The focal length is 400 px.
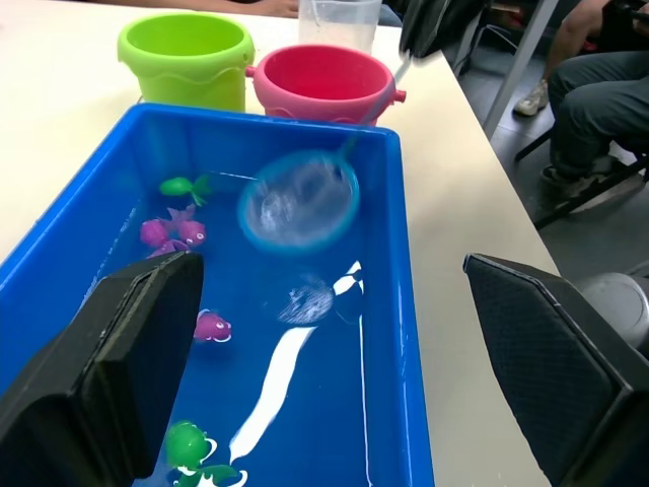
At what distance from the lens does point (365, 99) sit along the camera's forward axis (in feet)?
0.871

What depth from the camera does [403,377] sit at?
0.157m

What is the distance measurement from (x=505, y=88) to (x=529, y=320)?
136.1cm

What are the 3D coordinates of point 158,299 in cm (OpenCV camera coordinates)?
(-2.8, 0.9, 6.7)

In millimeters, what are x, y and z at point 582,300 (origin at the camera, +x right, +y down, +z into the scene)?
(45, 10, 67)

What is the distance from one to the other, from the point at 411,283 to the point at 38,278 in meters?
0.181

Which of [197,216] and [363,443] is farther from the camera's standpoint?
[197,216]

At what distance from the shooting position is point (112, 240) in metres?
0.259

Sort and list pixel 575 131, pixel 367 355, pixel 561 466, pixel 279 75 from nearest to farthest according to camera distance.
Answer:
pixel 561 466, pixel 367 355, pixel 279 75, pixel 575 131

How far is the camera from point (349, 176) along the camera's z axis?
10.18 inches

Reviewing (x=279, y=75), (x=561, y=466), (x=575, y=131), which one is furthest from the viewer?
(x=575, y=131)

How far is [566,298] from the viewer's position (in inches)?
2.64

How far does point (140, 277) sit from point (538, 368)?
0.073m

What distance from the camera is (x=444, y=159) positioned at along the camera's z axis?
0.401 m

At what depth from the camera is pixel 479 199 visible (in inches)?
14.16

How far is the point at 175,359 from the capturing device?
7.6 cm

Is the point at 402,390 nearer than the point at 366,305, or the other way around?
the point at 402,390

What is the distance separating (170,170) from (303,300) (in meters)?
0.140

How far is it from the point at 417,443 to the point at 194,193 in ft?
0.740

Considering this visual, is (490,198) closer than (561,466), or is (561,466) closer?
(561,466)

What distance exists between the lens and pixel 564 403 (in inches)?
2.54

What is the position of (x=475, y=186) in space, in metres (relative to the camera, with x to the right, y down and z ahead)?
(0.144, -0.054, 0.373)

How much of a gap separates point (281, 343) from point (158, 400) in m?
0.157
